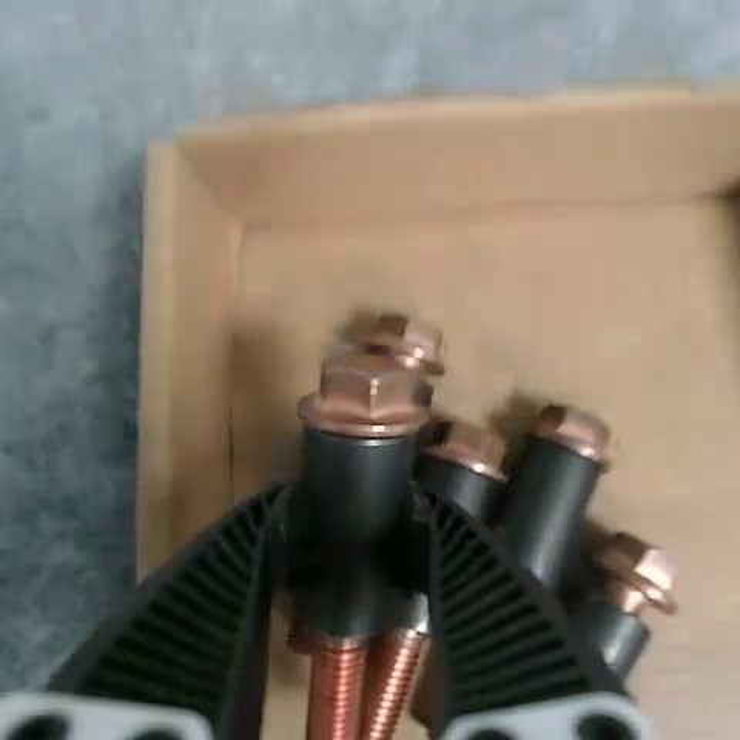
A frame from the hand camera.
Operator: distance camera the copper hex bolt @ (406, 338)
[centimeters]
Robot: About 15.9 centimeters.
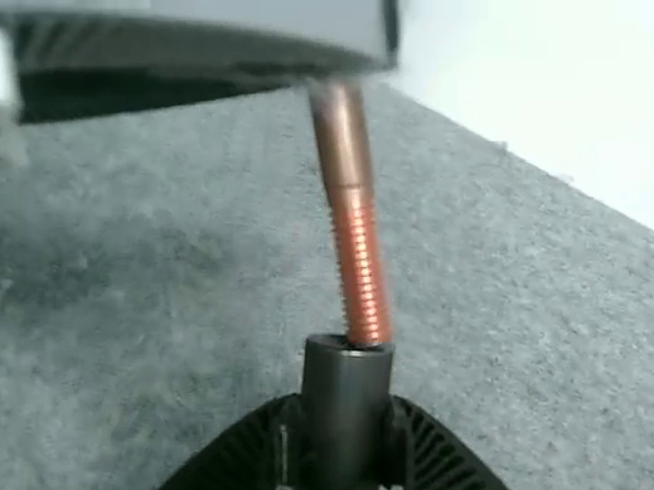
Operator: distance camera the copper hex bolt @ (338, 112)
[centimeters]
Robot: About 11.5 centimeters.
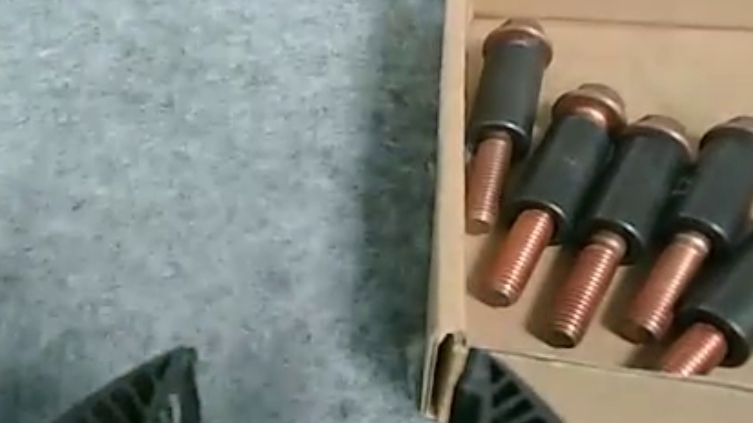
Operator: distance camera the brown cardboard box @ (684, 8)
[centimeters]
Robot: About 26.9 centimeters.
